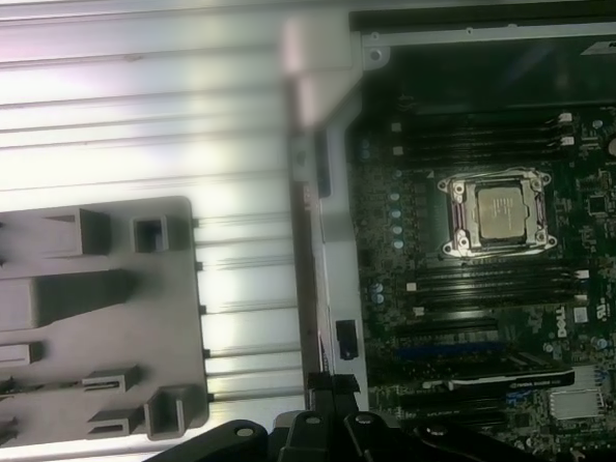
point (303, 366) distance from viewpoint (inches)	14
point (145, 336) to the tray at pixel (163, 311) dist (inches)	1
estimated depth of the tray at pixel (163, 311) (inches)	14
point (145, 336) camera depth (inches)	14
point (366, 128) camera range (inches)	14
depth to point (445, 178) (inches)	14
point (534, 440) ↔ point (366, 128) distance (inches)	12
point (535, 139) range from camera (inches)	14
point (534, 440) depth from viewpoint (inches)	14
